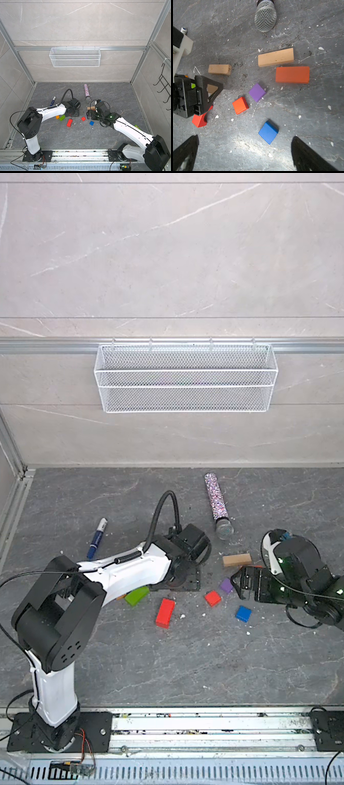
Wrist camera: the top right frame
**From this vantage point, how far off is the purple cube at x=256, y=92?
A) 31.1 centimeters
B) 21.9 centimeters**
B)

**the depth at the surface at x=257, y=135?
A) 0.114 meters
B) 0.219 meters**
B)

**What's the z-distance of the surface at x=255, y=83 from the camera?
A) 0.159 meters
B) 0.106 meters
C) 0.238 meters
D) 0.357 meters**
C)

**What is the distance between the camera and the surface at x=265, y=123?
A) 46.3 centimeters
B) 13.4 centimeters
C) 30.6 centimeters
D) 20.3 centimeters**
D)

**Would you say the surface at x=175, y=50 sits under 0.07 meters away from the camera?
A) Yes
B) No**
B)

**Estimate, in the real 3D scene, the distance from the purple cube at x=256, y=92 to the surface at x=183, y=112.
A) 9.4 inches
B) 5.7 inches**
B)

